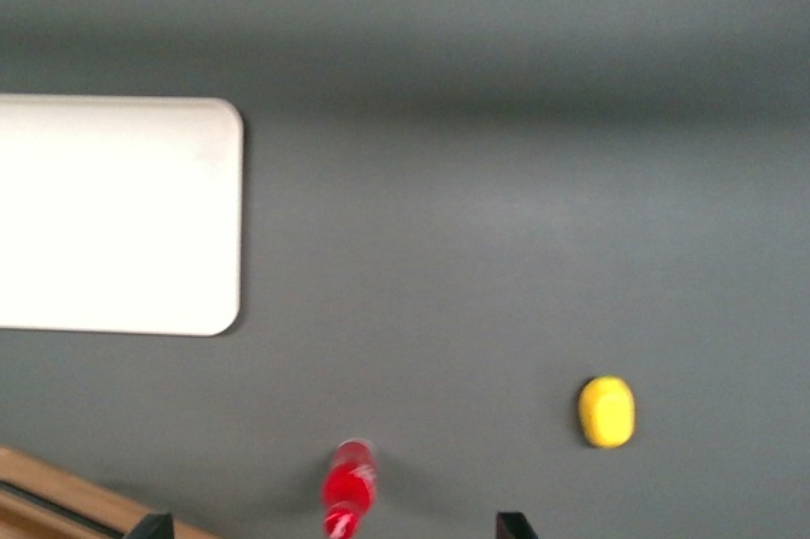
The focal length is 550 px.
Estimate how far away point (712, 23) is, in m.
0.59
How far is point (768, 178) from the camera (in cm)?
60.6
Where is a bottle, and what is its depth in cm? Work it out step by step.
Location: (349, 487)
Endpoints: (322, 490), (375, 490)
Span in the image = 375 - 322 = 53 px
Actual span: about 5.4 cm
Distance from the camera = focal length * actual span / span in the image = 550 * 5.4 / 53 = 56.0 cm
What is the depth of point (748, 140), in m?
0.60
